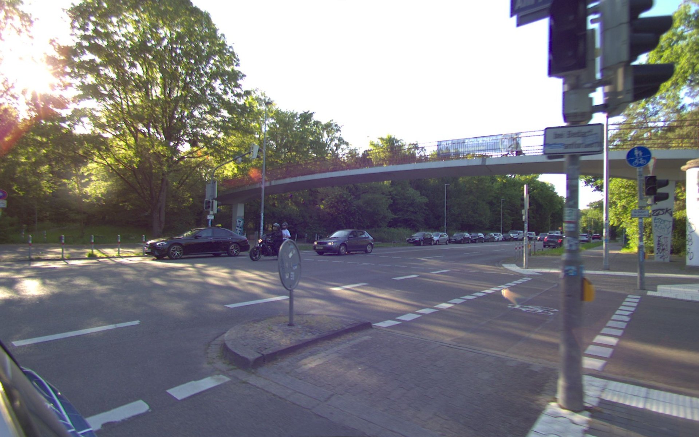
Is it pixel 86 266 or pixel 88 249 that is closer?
pixel 86 266

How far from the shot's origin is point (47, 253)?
16.2 m

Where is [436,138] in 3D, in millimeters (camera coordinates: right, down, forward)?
(5903, -4862, 23166)

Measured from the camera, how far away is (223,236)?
18046 mm

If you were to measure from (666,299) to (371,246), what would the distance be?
1425cm

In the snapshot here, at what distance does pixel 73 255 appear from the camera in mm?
16079

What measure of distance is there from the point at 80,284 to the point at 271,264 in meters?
6.06

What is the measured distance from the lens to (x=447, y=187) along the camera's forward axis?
62519mm

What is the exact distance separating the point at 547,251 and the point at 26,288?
81.7ft

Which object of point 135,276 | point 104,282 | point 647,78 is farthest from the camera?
point 135,276

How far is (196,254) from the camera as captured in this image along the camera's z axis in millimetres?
16818

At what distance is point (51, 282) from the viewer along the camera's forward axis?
844 centimetres

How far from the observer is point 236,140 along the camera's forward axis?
32.1 meters

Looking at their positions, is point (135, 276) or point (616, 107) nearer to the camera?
point (616, 107)

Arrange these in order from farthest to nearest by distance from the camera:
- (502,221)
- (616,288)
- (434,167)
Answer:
(502,221) → (434,167) → (616,288)

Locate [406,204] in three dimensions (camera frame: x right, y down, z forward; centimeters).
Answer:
(882, -173, 5172)

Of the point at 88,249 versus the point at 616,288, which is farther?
the point at 88,249

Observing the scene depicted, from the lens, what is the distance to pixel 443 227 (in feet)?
178

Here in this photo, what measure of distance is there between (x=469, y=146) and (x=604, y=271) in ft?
34.2

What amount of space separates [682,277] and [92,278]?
1701cm

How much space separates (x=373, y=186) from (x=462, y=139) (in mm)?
17049

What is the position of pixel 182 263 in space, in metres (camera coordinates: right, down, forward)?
(-5.63, 1.57, 12.70)

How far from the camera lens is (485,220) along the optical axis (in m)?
66.9
